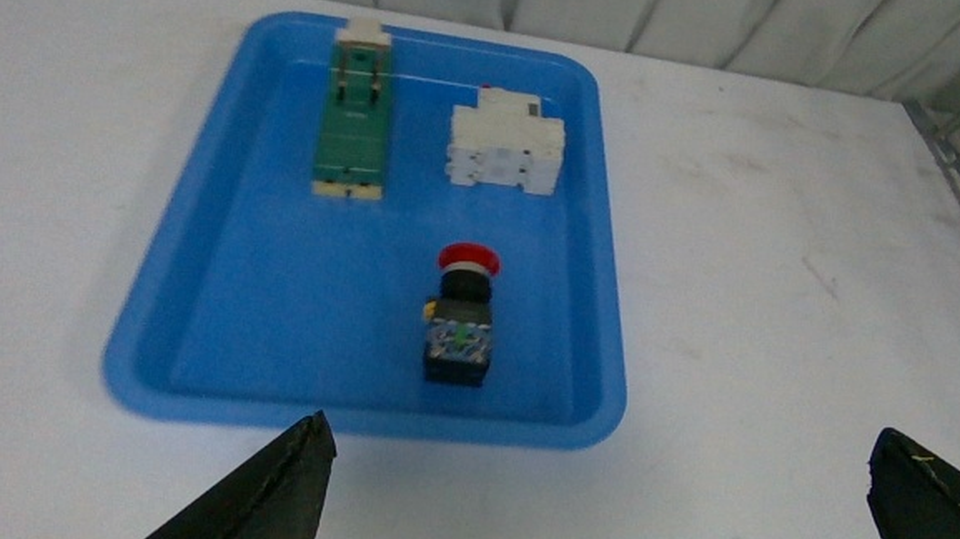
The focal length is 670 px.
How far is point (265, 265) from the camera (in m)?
0.393
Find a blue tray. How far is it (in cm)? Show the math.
Pixel: (275, 301)
Edges: (167, 211), (611, 245)
Size in pixels = √((611 − 167)² + (245 − 211)²) = 445 px
True size ≈ 25.7 cm
Distance from the camera = focal length × true size / size in pixels = 670 × 25.7 / 445 = 38.7 cm
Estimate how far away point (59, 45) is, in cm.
46.5
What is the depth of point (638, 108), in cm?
54.4
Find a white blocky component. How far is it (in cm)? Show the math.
Pixel: (504, 143)
Edges: (451, 132), (562, 147)
Size in pixels = √((562 − 451)² + (147 − 132)²) = 112 px
True size ≈ 7.3 cm
Distance from the camera = focal length × true size / size in pixels = 670 × 7.3 / 112 = 43.7 cm
